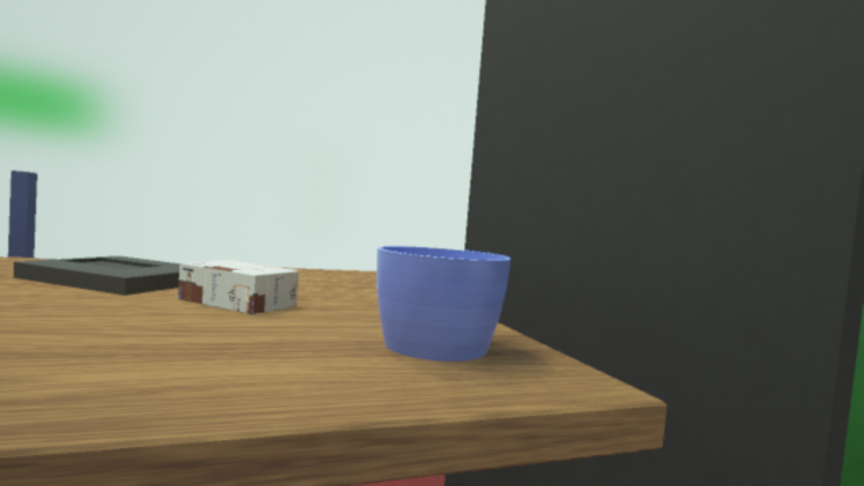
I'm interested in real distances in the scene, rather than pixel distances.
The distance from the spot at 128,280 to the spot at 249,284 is 5.4 inches.
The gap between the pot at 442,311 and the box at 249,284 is 4.8 inches.
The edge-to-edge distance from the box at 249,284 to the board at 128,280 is 1.9 inches.
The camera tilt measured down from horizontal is 3 degrees.
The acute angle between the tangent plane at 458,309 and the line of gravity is 9 degrees.
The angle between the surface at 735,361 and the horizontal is 90 degrees.
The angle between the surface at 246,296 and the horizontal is 90 degrees.
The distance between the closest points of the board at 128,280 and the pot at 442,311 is 10.5 inches.
